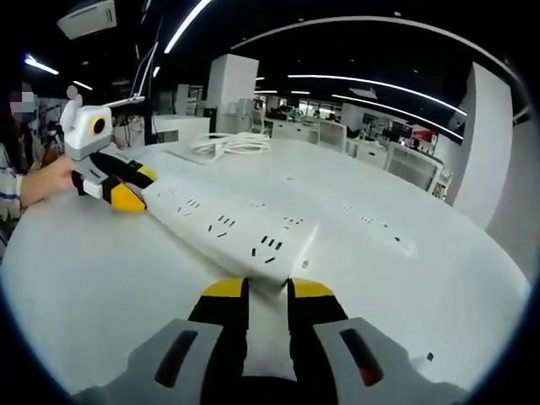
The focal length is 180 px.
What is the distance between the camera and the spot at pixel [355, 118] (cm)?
About 423.3 cm.

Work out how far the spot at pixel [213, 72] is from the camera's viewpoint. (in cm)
About 389.7 cm.

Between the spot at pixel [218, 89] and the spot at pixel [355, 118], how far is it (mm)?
About 3883 mm.

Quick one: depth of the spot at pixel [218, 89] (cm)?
About 392.7 cm.

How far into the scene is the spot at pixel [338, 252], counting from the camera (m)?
About 0.183 m.

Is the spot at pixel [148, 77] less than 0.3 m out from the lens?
No.

